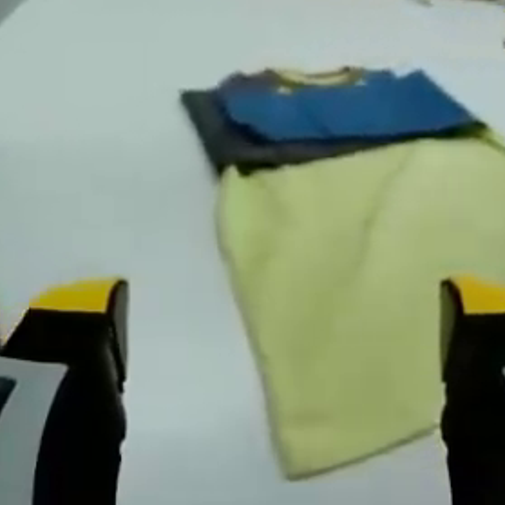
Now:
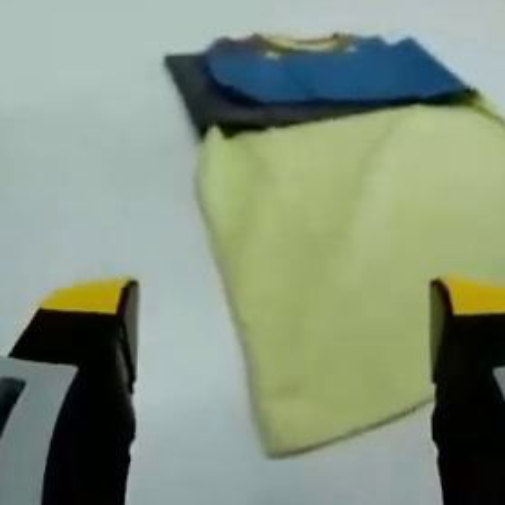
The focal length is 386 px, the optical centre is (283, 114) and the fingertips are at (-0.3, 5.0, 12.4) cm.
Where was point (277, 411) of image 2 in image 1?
[295, 437]
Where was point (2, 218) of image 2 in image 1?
[21, 250]
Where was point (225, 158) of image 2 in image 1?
[242, 196]
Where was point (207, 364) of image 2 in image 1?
[227, 396]
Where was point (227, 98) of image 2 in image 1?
[243, 136]
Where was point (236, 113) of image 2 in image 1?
[251, 151]
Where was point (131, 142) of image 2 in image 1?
[149, 179]
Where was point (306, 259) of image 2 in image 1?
[322, 294]
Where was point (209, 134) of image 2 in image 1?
[226, 173]
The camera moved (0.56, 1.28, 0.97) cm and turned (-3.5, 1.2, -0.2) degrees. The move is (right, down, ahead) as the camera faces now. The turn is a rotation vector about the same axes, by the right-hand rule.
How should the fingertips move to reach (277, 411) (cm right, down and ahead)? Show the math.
Same point in image 1: (295, 437)
Lens distortion: too large to triangulate
Estimated depth ≈ 14.8 cm
Right of the camera ≈ -0.3 cm
Down from the camera ≈ 14.6 cm
From the fingertips = (right, down, depth) - fingertips = (-0.3, 14.6, 14.8) - (-0.3, 5.0, 12.4) = (0.0, 9.6, 2.4) cm
If I closed now, would that point be between the fingertips? no
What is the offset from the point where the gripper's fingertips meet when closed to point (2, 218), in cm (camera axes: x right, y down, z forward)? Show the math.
Same point in image 1: (21, 250)
Lens distortion: too large to triangulate
Estimated depth ≈ 21.1 cm
Right of the camera ≈ -19.7 cm
Down from the camera ≈ 7.3 cm
From the fingertips = (right, down, depth) - fingertips = (-19.7, 7.3, 21.1) - (-0.3, 5.0, 12.4) = (-19.4, 2.3, 8.7) cm
If I closed now, would that point be between the fingertips? no
